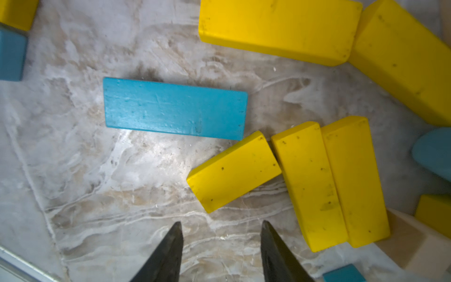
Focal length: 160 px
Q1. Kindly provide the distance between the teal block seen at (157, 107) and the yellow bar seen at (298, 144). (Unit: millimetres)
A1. 94

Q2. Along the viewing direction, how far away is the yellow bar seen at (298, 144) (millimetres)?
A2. 105

